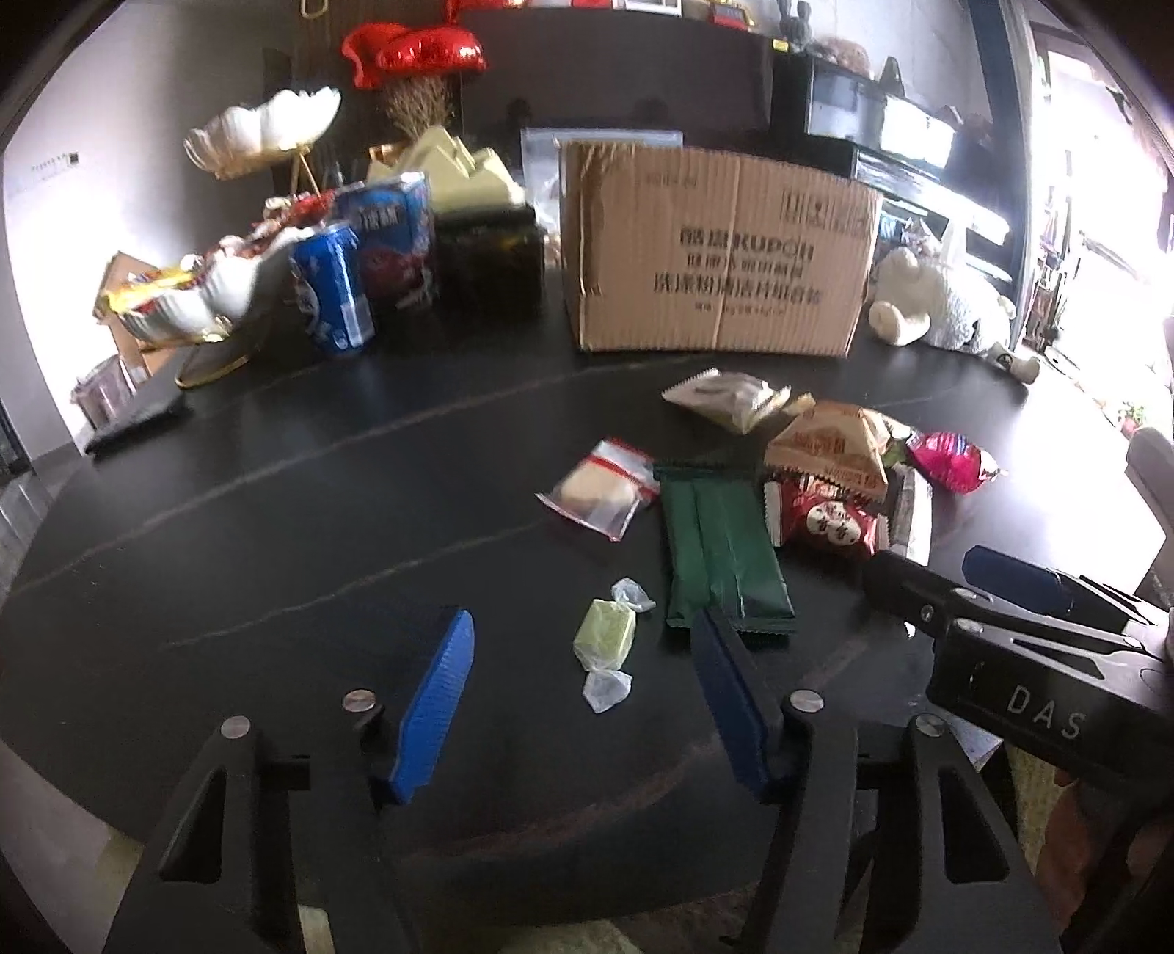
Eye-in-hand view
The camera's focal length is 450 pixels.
- closer: the small pale green twist-wrapped candy at (609, 624) or the plain dark green packet: The small pale green twist-wrapped candy.
- the small pale green twist-wrapped candy at (609, 624) aperture needed: 0.020 m.
- the blue soda can at (323, 263) distance from lens: 0.266 m.
